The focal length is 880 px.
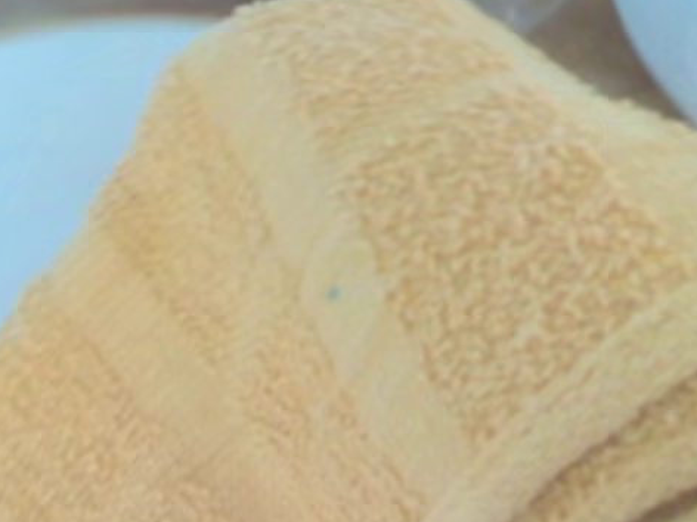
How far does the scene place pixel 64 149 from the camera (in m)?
0.232

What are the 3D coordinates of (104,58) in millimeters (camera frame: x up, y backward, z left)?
(56, -246, 67)

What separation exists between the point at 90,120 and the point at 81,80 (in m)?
0.014

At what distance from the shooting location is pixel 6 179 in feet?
0.745

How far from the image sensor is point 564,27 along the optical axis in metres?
0.253

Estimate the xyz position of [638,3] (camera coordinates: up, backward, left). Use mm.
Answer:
(71, -251, -80)

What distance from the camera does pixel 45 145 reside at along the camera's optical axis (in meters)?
0.232

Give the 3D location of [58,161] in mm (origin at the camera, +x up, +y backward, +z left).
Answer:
(26, -230, 75)

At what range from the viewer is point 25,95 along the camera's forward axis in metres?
0.240

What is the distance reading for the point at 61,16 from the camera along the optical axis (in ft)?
0.828

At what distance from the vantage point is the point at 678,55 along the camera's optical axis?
0.246m

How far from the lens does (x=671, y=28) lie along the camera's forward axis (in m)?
0.247

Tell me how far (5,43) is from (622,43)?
6.73 inches

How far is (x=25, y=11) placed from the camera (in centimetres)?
25.3
